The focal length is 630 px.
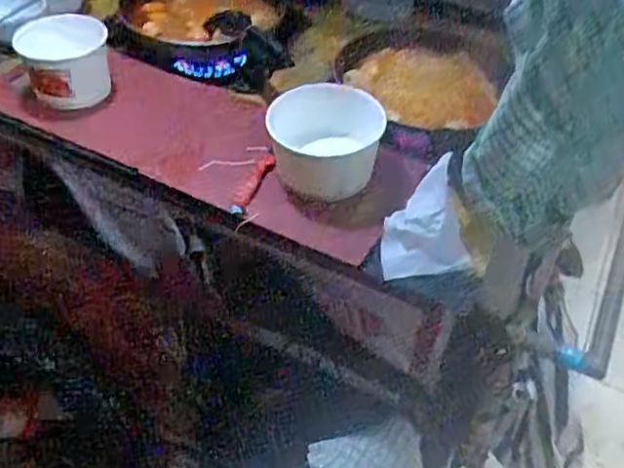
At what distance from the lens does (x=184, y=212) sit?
705 millimetres

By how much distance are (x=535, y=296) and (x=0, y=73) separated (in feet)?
2.096

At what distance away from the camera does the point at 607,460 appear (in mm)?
1457

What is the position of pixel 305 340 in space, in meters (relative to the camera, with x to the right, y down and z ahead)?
(-0.007, 0.124, 0.737)

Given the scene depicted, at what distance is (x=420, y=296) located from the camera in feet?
2.075

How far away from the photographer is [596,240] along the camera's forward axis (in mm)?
676

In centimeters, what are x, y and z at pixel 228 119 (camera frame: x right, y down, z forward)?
(-12.4, -17.0, 93.8)

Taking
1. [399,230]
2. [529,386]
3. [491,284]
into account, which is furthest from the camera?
[529,386]

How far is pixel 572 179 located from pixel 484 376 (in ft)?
0.993

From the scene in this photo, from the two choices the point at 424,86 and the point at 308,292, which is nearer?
the point at 308,292

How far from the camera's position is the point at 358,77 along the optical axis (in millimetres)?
865

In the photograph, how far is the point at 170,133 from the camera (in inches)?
39.19

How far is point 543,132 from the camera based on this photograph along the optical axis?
37.7 centimetres

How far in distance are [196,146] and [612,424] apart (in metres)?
1.189

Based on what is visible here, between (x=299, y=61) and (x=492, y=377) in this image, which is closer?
(x=492, y=377)

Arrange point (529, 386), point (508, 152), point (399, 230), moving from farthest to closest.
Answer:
point (529, 386) > point (399, 230) > point (508, 152)

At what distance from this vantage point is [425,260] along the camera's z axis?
0.619 m

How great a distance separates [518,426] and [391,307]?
0.552m

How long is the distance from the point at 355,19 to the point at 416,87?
13.5 centimetres

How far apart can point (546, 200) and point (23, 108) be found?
60.7cm

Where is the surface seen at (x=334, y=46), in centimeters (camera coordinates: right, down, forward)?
(3.3, -27.0, 91.0)

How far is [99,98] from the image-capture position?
84.5 cm
